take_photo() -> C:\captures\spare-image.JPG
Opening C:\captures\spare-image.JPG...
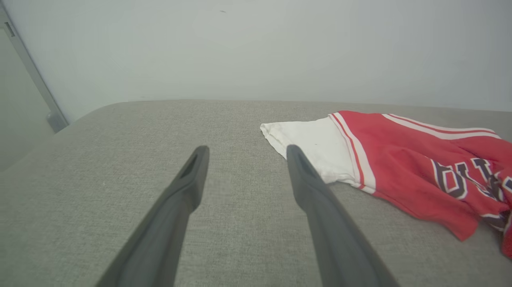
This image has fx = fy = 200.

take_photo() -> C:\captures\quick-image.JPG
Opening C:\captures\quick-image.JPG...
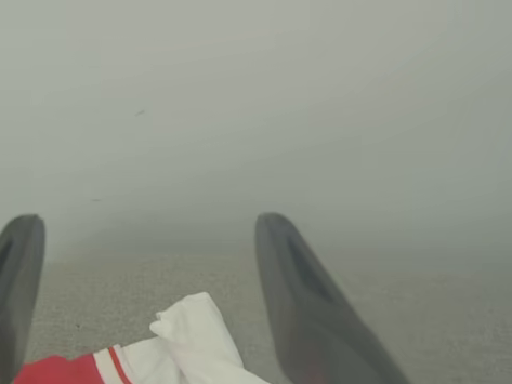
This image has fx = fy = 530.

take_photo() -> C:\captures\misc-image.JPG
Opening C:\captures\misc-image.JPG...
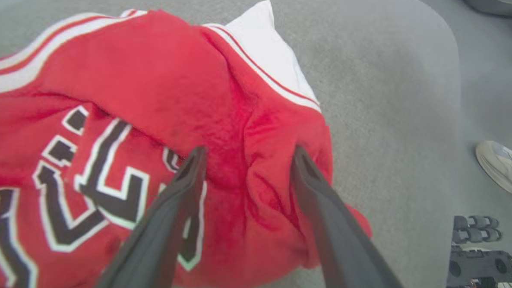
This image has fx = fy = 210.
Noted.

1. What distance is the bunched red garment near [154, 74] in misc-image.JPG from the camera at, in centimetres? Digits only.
10.5
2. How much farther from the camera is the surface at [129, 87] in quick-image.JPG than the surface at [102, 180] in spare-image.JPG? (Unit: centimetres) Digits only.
24.6
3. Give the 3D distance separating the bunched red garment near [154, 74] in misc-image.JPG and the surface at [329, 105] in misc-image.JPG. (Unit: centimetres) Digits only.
13.1
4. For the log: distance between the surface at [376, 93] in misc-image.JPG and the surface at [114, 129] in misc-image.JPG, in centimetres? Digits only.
20.8
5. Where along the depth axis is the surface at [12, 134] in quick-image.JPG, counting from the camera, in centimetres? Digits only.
51.7
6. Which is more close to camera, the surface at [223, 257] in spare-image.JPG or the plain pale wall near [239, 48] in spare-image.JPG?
surface at [223, 257] in spare-image.JPG
